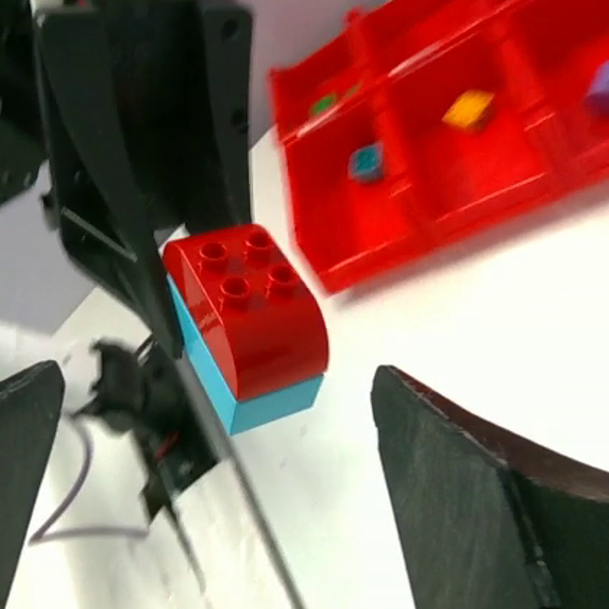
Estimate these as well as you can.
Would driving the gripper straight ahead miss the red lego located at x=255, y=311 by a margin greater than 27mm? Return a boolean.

false

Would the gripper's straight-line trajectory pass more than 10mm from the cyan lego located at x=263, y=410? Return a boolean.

true

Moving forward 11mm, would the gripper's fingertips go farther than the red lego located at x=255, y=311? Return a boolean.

false

